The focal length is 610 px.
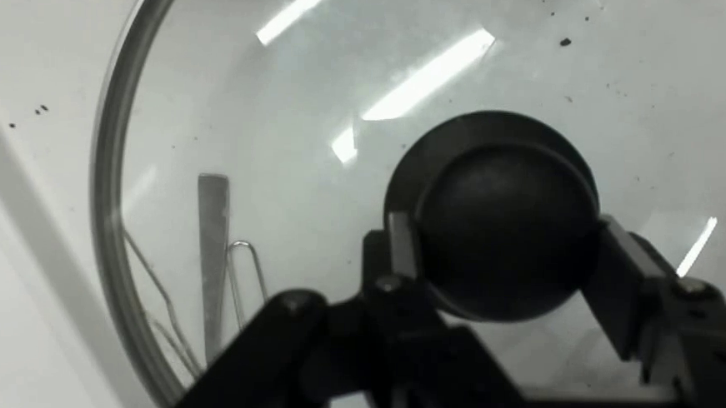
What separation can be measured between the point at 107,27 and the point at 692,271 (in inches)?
12.67

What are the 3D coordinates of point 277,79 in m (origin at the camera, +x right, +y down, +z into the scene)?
(-0.043, -0.063, 0.308)

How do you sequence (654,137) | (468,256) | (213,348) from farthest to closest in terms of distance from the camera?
(213,348) > (654,137) > (468,256)

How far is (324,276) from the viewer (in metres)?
0.331

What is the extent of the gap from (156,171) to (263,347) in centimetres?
24.0

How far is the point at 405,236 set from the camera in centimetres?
15.1

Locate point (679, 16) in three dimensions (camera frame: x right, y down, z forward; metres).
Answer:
(0.149, -0.089, 0.280)

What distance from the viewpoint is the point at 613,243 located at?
5.72 inches

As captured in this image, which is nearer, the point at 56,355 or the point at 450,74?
the point at 450,74

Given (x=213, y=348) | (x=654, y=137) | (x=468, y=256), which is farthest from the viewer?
(x=213, y=348)

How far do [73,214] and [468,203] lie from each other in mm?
256

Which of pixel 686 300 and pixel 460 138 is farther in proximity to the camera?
pixel 460 138

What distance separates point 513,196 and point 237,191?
0.198m

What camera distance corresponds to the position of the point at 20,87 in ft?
1.059

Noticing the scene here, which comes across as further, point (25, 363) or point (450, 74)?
point (25, 363)

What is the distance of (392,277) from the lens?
129 millimetres

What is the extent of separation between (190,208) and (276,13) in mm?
112

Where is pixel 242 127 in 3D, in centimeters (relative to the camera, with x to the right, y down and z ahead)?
(-6.2, -3.9, 31.5)

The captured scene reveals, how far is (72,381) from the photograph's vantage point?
1.185ft

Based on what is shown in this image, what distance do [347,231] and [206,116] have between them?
0.094 metres

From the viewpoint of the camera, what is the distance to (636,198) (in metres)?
0.302

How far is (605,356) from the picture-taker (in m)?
0.327

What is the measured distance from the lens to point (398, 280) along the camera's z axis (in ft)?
0.420
